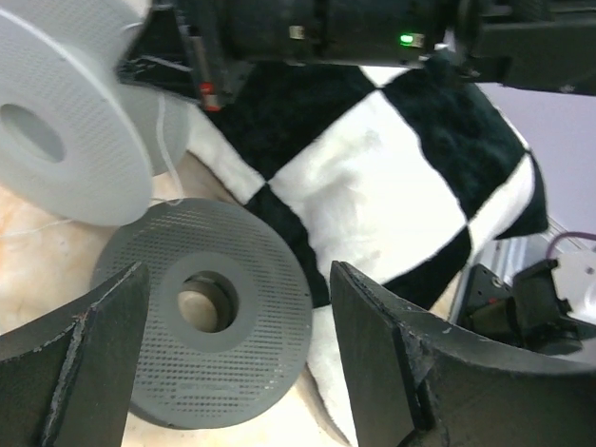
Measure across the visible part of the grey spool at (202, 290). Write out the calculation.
Real span ~ 19.2 cm
Endpoints: (177, 206), (241, 422)
Apparent span = sqrt((241 - 177)**2 + (422 - 206)**2) = 225 px
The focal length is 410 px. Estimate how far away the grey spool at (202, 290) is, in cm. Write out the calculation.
Distance from the camera = focal length * real span / apparent span = 410 * 19.2 / 225 = 35.0 cm
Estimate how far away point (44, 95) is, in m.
0.260
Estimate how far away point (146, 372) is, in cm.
31.0
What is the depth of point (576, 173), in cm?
65.0
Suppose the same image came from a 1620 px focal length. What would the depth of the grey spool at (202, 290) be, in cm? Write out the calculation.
Distance from the camera = focal length * real span / apparent span = 1620 * 19.2 / 225 = 138.2 cm
